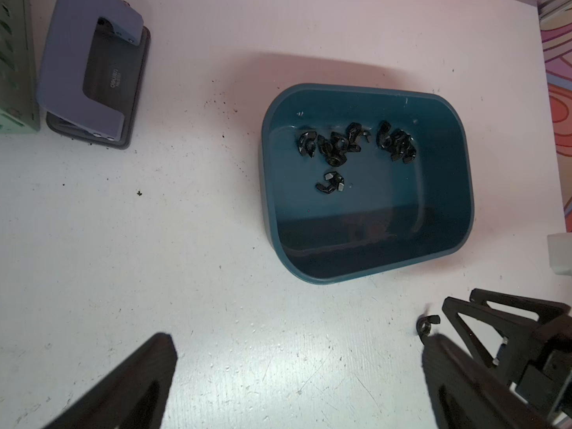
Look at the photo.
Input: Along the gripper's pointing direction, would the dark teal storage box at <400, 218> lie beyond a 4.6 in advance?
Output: yes
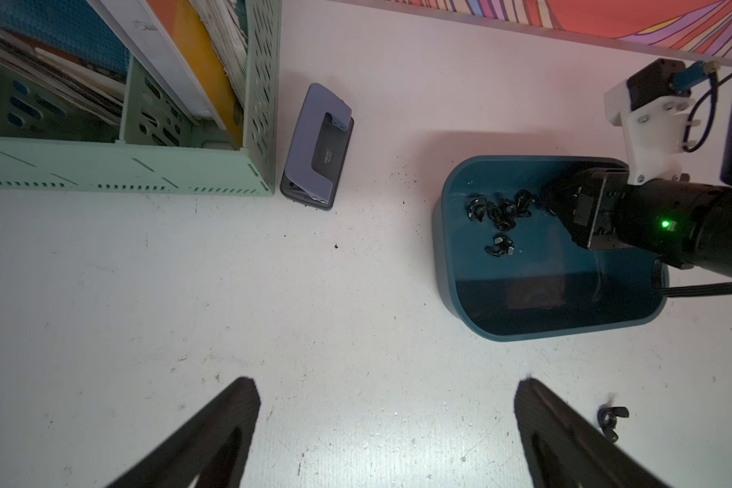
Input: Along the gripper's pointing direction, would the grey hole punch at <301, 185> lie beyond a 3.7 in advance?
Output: yes
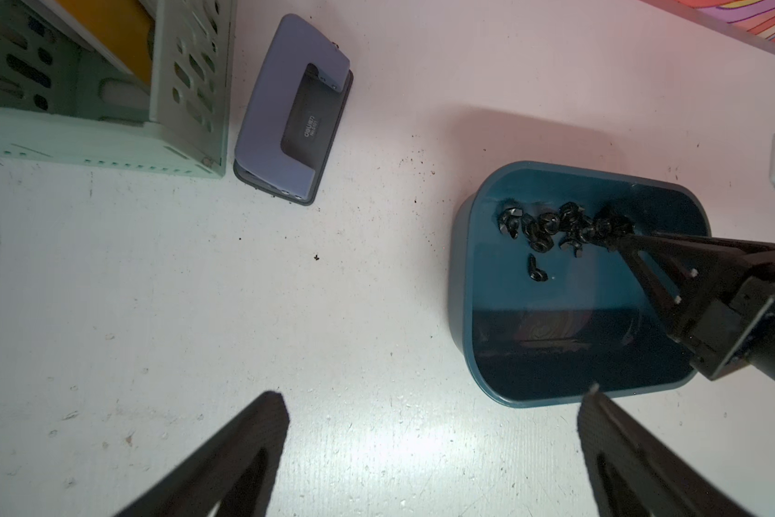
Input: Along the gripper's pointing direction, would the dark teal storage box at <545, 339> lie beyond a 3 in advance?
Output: yes
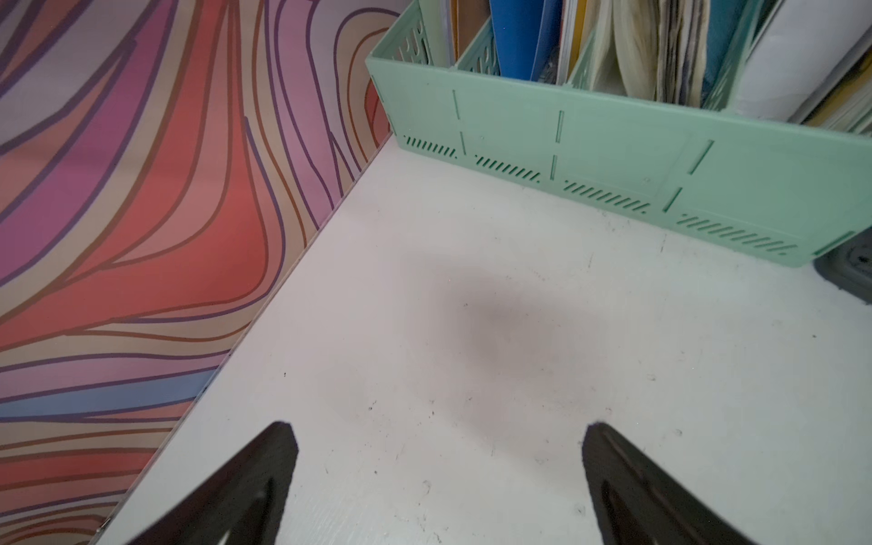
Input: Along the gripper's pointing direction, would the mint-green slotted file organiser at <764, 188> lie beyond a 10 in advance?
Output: no
